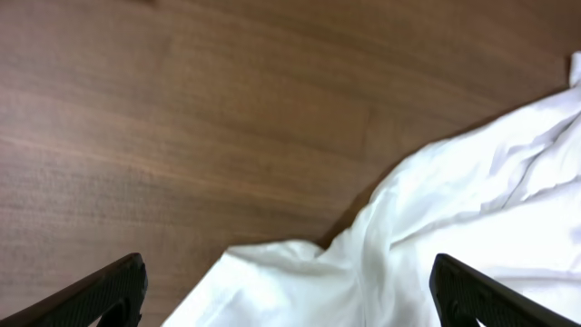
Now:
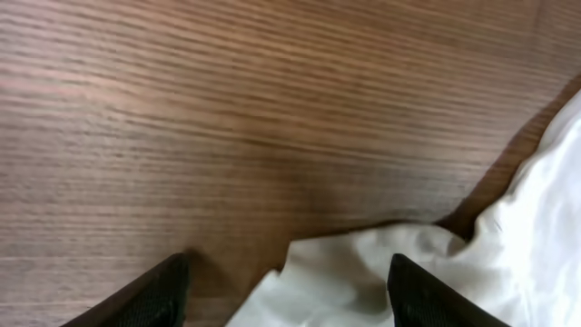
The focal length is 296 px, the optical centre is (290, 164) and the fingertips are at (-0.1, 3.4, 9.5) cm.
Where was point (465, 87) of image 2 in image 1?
[327, 171]
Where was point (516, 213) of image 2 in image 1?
[353, 237]
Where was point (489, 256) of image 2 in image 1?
[337, 260]
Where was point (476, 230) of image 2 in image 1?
[330, 245]
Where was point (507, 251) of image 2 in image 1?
[348, 257]
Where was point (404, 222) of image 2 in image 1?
[294, 239]
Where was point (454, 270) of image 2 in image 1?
[317, 267]
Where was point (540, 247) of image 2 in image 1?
[367, 257]
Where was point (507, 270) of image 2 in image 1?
[347, 268]
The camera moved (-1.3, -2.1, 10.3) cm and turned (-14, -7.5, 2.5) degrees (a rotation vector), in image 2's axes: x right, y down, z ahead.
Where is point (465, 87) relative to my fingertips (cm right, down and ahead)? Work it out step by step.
In image 1: (327, 171)
Lens distortion: small
Without the rotation = (327, 171) rotated by (14, 7.5, -2.5) degrees = (368, 94)
Disparity in x = 368 - 465 = -97 px
Pixels from centre = 368 - 290 = 78 px
Depth = (focal length * move right - pixels from centre * move ahead) / disparity = (296 * (-1.3) - 78 * 10.3) / (-97) = (-384.8 - 803.4) / (-97) = -1188.2 / (-97) = 12.2 cm
Right of the camera = (x - centre x) * depth / focal length = (465 - 290) * 12.2 / 296 = 7.2 cm
Down from the camera = (y - centre y) * depth / focal length = (87 - 164) * 12.2 / 296 = -3.2 cm
From the fingertips = (right, down, depth) - fingertips = (7.2, -3.2, 12.2) - (-0.1, 3.4, 9.5) = (7.3, -6.6, 2.7) cm
Is that point where the fingertips would close? no
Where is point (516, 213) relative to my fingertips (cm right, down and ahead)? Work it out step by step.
In image 1: (353, 237)
Lens distortion: small
Without the rotation = (353, 237) rotated by (14, 7.5, -2.5) degrees = (394, 161)
Disparity in x = 394 - 516 = -122 px
Pixels from centre = 394 - 290 = 104 px
Depth = (focal length * move right - pixels from centre * move ahead) / disparity = (296 * (-1.3) - 104 * 10.3) / (-122) = (-384.8 - 1071.2) / (-122) = -1456 / (-122) = 11.9 cm
Right of the camera = (x - centre x) * depth / focal length = (516 - 290) * 11.9 / 296 = 9.1 cm
Down from the camera = (y - centre y) * depth / focal length = (213 - 164) * 11.9 / 296 = 2.0 cm
From the fingertips = (right, down, depth) - fingertips = (9.1, 2.0, 11.9) - (-0.1, 3.4, 9.5) = (9.2, -1.4, 2.4) cm
Is that point where the fingertips would close? no
